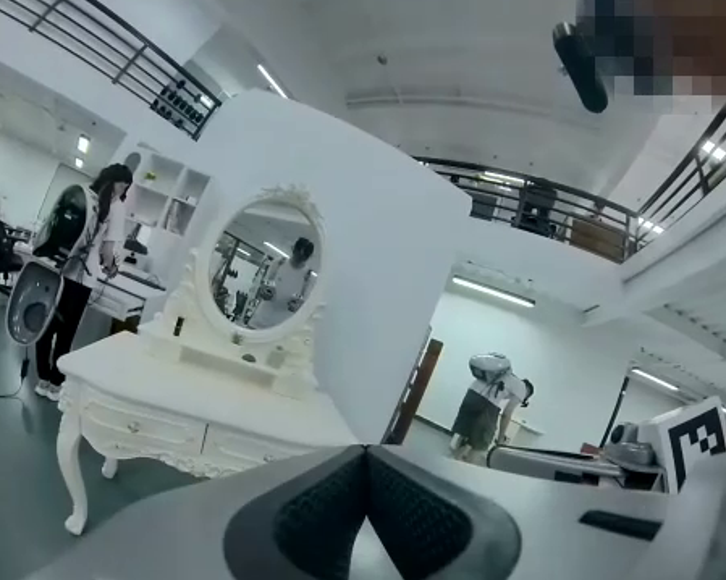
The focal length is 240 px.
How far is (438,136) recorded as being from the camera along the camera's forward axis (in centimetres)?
512.3

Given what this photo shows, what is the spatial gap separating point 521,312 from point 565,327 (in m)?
0.754

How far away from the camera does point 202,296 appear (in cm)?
90.8

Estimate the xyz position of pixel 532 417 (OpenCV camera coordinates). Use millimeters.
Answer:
(2498, 1808, 2805)

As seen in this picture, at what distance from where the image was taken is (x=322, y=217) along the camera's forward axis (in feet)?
3.535

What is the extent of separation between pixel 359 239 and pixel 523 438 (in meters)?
2.840

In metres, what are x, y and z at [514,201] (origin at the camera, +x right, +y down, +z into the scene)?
(2.063, -1.277, 2.991)

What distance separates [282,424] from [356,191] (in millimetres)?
1408

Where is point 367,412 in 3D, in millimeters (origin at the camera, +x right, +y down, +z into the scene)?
(23, 652, 1189)

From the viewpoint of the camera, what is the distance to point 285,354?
0.979m

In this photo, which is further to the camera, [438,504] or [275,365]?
[275,365]

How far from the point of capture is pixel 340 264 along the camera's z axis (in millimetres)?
1407

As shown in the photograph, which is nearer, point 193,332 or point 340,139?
point 193,332

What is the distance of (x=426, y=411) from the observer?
11.240 ft

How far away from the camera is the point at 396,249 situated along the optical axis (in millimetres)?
1363

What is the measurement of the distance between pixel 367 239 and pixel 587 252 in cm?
271.5

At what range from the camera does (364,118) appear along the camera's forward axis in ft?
18.514

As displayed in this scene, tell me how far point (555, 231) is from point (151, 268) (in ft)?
15.723

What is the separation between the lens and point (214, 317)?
924 millimetres

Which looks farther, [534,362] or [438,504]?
[534,362]

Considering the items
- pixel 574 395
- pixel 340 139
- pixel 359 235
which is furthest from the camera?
pixel 574 395

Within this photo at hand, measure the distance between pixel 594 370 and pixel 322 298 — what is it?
4212 millimetres

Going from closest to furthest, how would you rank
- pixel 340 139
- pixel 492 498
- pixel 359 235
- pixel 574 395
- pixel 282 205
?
pixel 492 498
pixel 282 205
pixel 359 235
pixel 340 139
pixel 574 395
